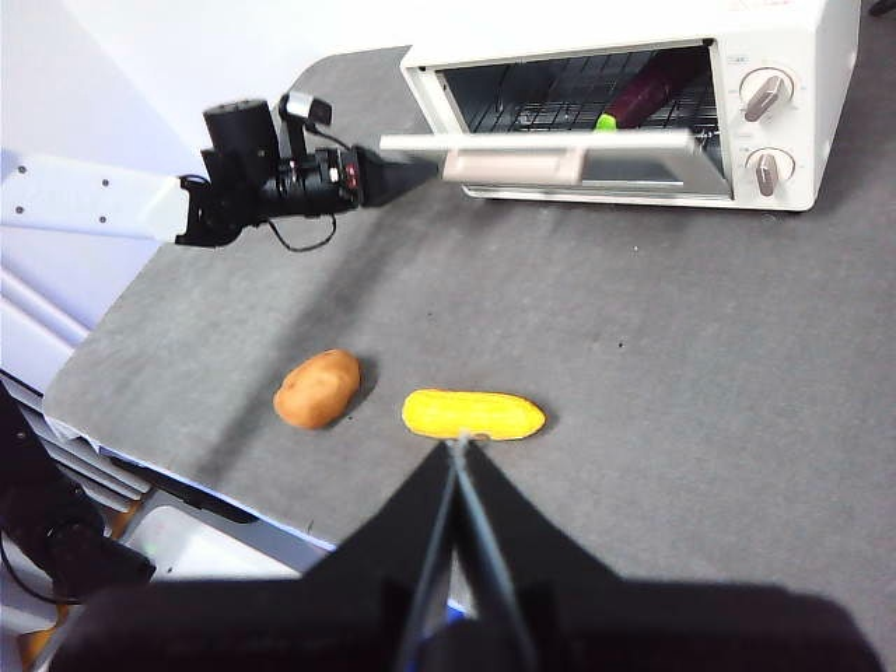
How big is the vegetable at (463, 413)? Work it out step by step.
Physical span ≈ 13.1 cm
Edges: (402, 412), (543, 416)
Span in the image = sqrt((543 - 402)^2 + (416 - 412)^2) = 141 px
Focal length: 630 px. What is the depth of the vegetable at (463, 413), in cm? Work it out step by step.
Distance from the camera = focal length * physical span / span in the image = 630 * 13.1 / 141 = 58.5 cm
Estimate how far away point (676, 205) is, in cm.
63.8
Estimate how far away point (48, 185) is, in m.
0.504
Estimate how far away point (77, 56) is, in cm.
135.4
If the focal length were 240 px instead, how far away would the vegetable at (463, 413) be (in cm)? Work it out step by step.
Distance from the camera = focal length * physical span / span in the image = 240 * 13.1 / 141 = 22.3 cm
